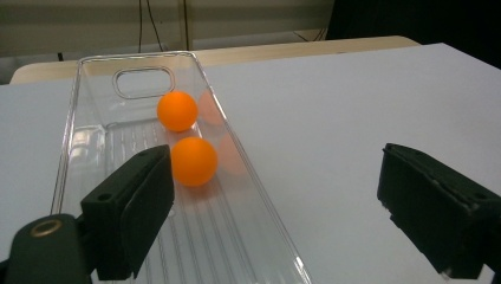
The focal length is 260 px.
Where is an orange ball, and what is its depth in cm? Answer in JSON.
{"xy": [176, 107], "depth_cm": 24.8}
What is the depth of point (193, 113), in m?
0.259
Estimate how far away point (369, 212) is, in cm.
22.4
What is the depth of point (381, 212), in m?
0.225
